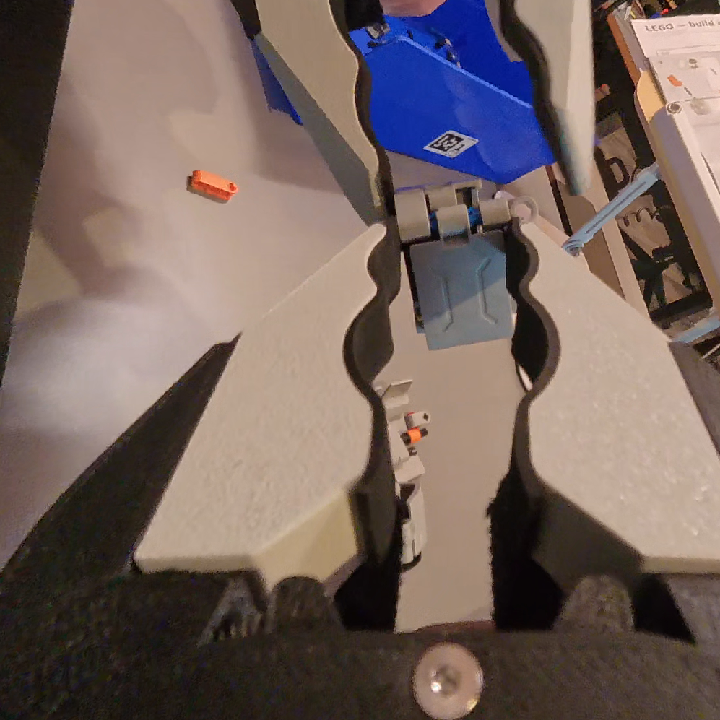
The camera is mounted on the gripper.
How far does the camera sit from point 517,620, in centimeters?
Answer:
Roughly 34.8 cm
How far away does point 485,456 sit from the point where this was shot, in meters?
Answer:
Roughly 0.394 m
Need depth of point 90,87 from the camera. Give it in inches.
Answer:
Roughly 11.6 in
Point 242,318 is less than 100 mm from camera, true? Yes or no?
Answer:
No
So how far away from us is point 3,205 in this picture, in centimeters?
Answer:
Roughly 23.1 cm
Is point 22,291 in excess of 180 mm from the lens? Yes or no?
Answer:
Yes
